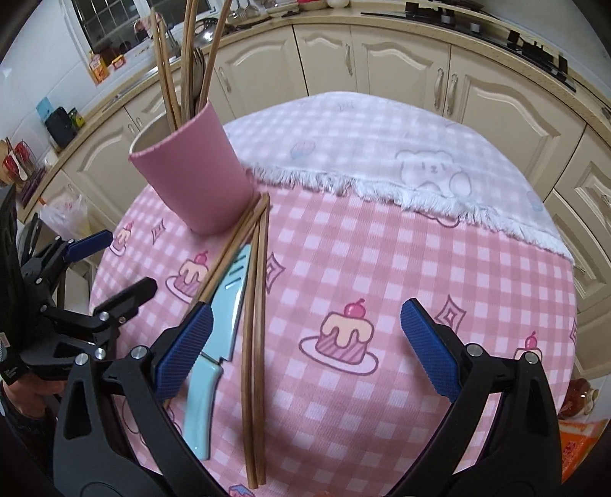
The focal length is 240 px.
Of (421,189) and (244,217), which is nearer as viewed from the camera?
(421,189)

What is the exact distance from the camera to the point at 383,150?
9.22 inches

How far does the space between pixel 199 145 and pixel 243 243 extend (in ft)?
0.31

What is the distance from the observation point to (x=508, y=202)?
6.73 inches

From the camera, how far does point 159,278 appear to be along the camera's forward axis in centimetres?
20.5

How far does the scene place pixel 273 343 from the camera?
156mm

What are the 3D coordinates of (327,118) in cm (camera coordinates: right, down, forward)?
(2.7, -15.7, 28.8)

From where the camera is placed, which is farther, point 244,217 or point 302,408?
point 244,217

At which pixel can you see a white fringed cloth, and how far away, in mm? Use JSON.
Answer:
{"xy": [382, 153], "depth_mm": 233}

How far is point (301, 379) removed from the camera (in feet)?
0.46

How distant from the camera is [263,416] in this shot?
0.13m

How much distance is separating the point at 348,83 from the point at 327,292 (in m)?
0.98

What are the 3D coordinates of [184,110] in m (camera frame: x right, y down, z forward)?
(-0.110, -0.111, 0.168)

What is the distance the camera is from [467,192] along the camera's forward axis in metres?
0.19

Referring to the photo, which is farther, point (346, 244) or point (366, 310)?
point (346, 244)

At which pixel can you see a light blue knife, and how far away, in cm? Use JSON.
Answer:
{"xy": [222, 325], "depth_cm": 16.4}

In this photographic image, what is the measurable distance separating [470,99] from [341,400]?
0.72 meters

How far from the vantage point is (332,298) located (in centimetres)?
16.7

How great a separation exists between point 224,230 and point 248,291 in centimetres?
7.4
